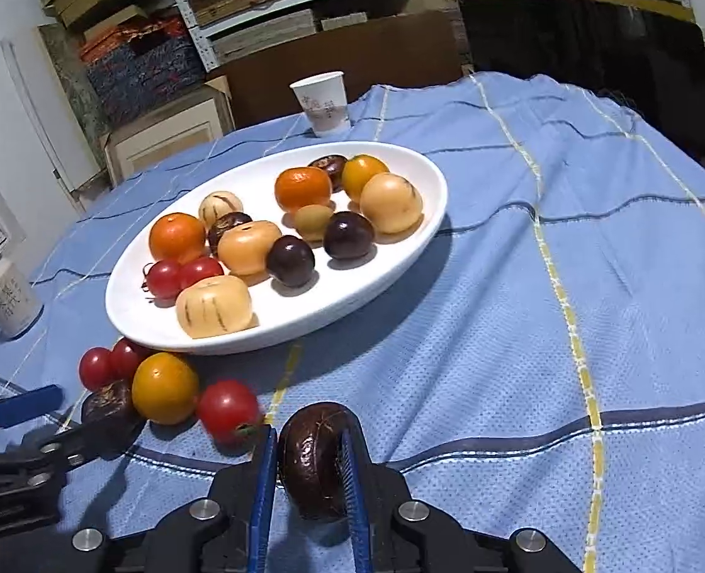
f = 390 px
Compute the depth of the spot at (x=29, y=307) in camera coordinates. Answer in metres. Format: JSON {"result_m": 0.33}
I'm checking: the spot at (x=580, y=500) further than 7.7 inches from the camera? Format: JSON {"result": false}
